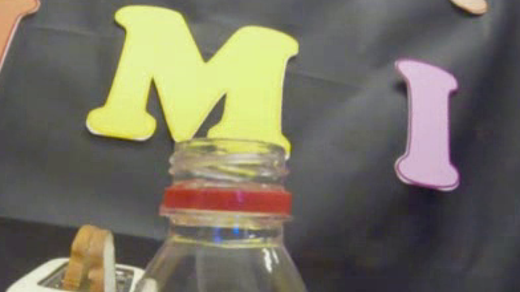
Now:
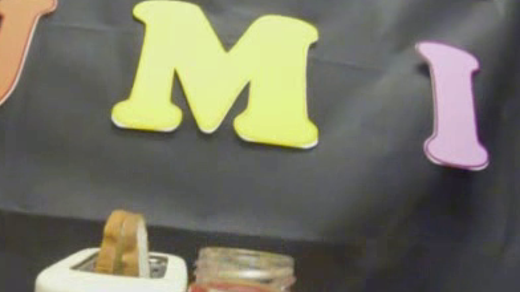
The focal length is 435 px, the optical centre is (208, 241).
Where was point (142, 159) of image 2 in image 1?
[114, 167]
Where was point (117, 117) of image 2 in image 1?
[91, 123]
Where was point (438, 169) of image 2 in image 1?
[407, 188]
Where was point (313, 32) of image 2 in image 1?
[294, 45]
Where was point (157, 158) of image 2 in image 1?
[128, 167]
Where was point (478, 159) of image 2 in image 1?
[448, 180]
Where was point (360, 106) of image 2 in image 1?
[333, 123]
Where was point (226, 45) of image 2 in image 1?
[205, 55]
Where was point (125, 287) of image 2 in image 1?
out of view
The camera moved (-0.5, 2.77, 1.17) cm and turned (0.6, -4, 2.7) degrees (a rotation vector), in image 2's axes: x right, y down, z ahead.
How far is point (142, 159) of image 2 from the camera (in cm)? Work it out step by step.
In image 1: (114, 167)
Lens distortion: too large to triangulate
Depth by eye ~ 66.0 cm
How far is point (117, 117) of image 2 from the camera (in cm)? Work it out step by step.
In image 1: (91, 123)
Lens distortion: too large to triangulate
Depth by eye ~ 65.7 cm
